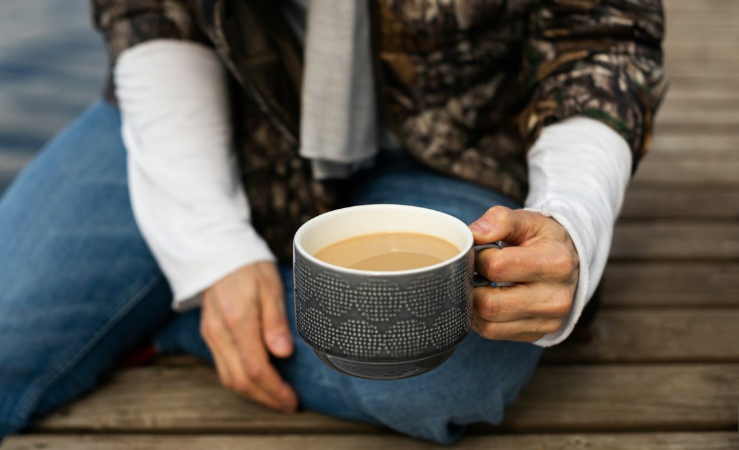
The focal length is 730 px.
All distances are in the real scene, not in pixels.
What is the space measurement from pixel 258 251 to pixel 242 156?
224 millimetres

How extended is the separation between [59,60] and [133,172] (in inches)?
105

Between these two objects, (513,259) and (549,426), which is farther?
(549,426)

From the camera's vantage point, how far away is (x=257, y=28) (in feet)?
3.50

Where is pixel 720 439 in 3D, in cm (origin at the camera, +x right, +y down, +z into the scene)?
(47, 29, 97)

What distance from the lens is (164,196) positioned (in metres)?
1.09

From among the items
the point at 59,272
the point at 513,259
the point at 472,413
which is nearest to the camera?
the point at 513,259

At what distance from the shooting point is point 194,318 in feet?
3.71

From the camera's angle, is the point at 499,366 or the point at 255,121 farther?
the point at 255,121

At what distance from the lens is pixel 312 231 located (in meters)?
0.63

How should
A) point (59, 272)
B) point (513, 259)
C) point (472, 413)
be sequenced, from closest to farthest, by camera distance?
point (513, 259)
point (472, 413)
point (59, 272)

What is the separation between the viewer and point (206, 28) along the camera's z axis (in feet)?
3.36

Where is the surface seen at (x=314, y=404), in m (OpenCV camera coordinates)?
(-0.08, 0.25, 1.03)

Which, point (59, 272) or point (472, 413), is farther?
point (59, 272)

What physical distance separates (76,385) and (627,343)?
86cm

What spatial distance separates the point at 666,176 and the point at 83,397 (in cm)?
148

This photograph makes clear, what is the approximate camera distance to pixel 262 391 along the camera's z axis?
3.32 ft

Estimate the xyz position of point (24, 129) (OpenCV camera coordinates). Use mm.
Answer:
(-1284, -356, 2713)

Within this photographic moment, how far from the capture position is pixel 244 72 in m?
1.04

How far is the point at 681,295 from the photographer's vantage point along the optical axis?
1330 millimetres

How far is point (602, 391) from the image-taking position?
1070 millimetres

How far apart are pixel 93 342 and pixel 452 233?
2.32 ft

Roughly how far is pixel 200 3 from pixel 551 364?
0.75 meters
